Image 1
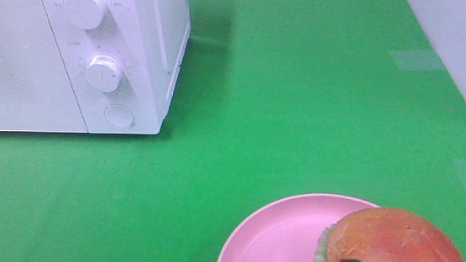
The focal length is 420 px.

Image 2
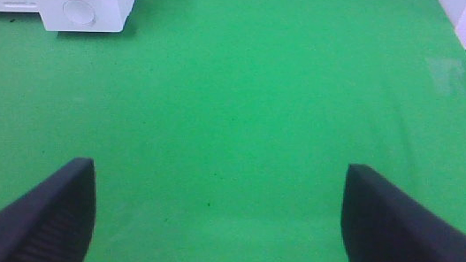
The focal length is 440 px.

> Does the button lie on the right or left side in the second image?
left
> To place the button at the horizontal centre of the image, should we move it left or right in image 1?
right
